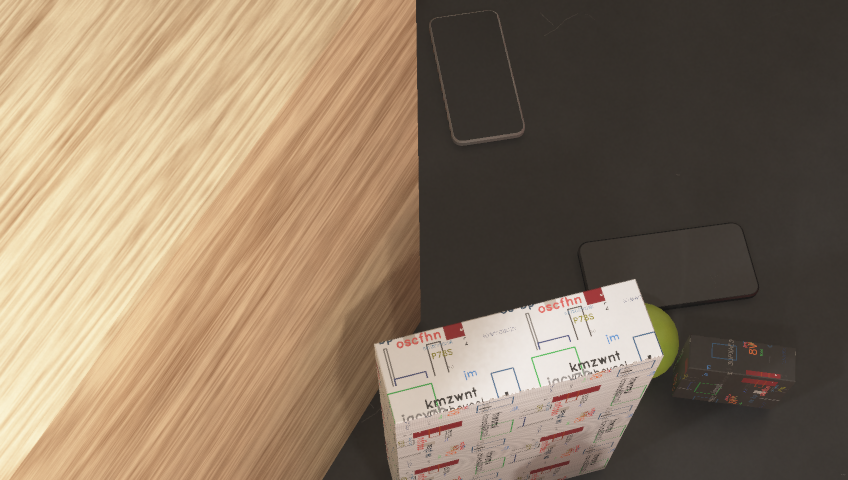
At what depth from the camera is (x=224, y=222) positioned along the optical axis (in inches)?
22.12

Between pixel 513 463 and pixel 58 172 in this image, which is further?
pixel 513 463

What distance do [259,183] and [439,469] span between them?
14.94 inches

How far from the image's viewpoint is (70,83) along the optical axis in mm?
565

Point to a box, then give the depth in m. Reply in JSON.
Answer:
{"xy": [518, 389], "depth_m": 0.766}

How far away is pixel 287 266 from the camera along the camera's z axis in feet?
2.219

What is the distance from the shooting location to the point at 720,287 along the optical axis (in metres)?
1.102

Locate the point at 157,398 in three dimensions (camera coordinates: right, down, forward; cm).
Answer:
(-13.2, 7.9, 59.0)

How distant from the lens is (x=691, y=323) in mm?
1095

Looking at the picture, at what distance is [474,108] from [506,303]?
20.8cm

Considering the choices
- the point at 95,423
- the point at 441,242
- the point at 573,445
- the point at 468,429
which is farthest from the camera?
the point at 441,242

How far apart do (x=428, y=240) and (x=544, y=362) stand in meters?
0.375

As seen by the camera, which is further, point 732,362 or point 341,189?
point 732,362

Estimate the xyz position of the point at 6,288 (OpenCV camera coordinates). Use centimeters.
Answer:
(-18.2, 2.1, 52.0)

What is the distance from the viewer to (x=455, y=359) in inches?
30.49

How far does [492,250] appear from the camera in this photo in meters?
1.128

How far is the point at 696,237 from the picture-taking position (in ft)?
3.687

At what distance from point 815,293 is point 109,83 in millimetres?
757
